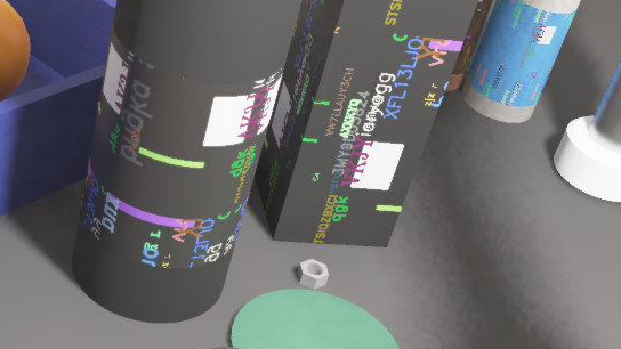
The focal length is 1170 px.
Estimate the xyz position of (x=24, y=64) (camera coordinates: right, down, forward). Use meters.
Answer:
(-0.170, -0.065, 0.691)

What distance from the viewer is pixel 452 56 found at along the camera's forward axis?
2.182 ft

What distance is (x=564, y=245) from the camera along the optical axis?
0.80 meters

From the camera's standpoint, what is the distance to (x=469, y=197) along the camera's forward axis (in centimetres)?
81.6

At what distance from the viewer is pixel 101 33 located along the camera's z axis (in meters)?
0.77

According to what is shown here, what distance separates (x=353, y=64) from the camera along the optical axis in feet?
2.15

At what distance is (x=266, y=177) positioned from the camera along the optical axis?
74.3 cm

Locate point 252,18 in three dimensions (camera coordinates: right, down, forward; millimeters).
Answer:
(-26, -71, 535)

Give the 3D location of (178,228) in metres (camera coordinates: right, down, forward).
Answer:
(-0.068, 0.028, 0.598)

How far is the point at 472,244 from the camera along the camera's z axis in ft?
2.53

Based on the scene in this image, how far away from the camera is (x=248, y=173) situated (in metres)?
0.60

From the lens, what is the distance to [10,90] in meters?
0.69
